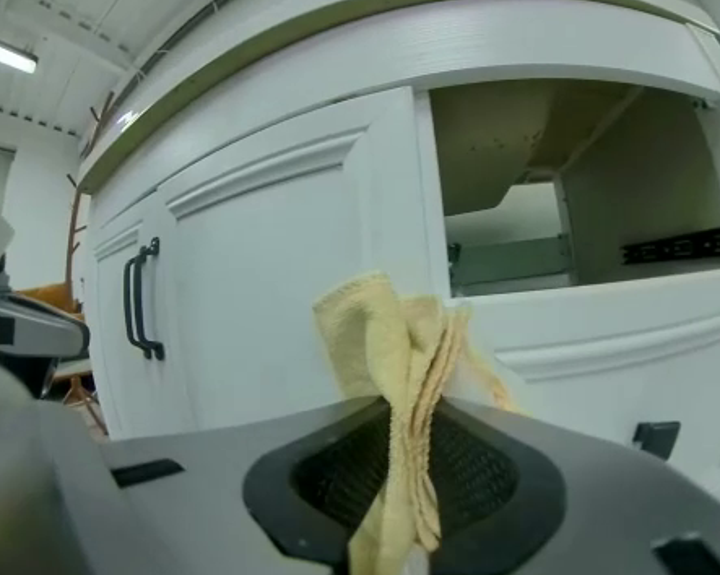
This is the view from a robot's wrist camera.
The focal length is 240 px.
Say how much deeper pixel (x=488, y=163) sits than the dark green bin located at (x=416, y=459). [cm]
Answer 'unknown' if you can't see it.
unknown

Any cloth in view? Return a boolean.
True

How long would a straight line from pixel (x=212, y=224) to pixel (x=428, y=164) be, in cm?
18.7cm.

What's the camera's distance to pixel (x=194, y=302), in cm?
21.5cm.

